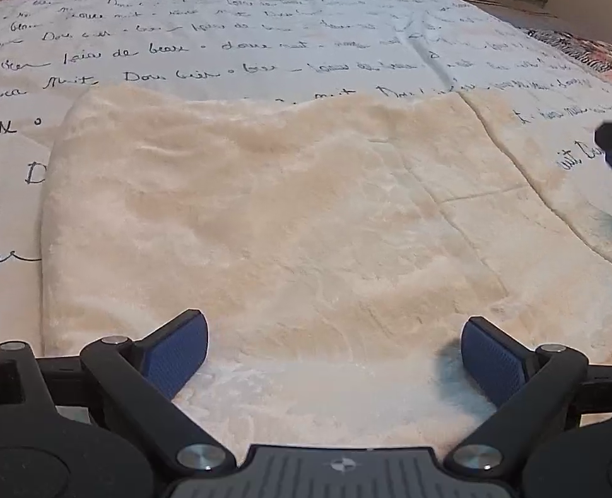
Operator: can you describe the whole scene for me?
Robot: a soft, cream-coloured piece of fabric is laid out on a white sheet printed with dark cursive writing. a black gripper with blue pads on its fingers reaches in from the bottom, with its fingers spread over the near part of the fabric. a bit of colourful patterned material shows in the top right corner.
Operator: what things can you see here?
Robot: a fluffy cream cloth, a white sheet with cursive writing on it, some patterned fabric in the top right corner, and the gripper's own fingers.
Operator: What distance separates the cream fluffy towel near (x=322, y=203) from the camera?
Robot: 209 mm
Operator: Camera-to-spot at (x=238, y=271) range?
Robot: 179 mm
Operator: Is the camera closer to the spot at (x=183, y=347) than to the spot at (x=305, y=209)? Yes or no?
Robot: yes
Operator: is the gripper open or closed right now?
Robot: it's open
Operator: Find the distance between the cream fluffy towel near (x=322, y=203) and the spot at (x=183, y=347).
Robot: 102 mm
